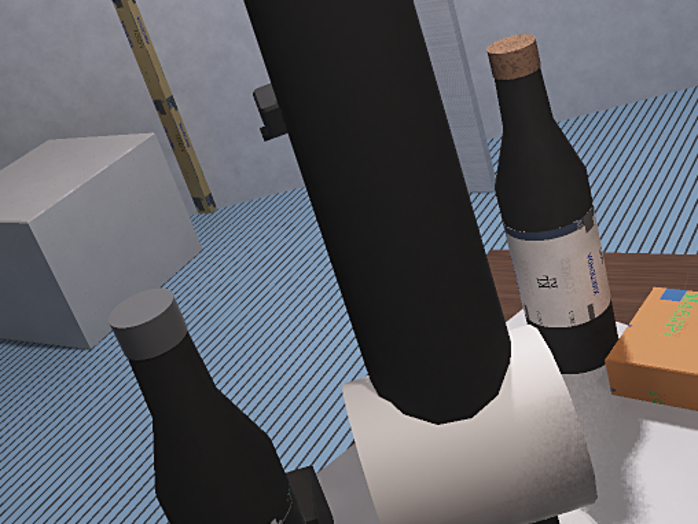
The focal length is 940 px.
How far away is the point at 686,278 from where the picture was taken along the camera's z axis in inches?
28.14

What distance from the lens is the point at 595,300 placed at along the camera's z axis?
63.1 centimetres

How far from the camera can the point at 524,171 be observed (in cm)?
59.0

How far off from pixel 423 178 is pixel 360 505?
0.294 metres

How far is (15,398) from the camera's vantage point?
2.535 metres

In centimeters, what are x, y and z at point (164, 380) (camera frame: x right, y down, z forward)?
(-8.0, 5.1, 40.9)

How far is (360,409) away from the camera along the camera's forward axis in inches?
16.47

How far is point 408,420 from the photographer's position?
0.410 metres

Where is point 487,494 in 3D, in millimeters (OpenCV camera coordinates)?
(59, 99, 404)

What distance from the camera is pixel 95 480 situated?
6.923ft

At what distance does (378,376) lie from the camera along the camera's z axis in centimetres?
41.5

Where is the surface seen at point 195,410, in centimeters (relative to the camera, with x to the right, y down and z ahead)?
(-6.8, 6.6, 41.9)

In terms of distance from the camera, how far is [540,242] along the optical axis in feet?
1.990
